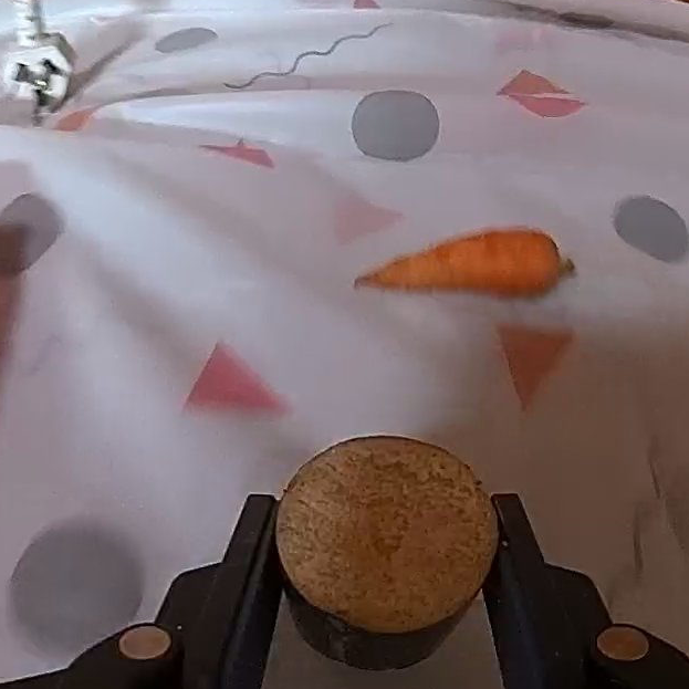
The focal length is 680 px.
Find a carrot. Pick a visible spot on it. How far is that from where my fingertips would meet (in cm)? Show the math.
Where the fingertips would meet: at (377, 509), depth ~ 13.1 cm
Carrot: at (498, 263), depth ~ 19.3 cm
Ahead = object depth - fingertip depth = 19.3 - 13.1 = 6.2 cm
Right of the fingertips ~ 3.4 cm
Down from the fingertips ~ -5.4 cm
Straight-line distance = sqrt(ahead**2 + right**2 + down**2) = sqrt(6.2**2 + 3.4**2 + (-5.4)**2) = 8.9 cm
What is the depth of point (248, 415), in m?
0.163
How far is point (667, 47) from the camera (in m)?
0.330
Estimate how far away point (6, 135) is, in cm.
20.5
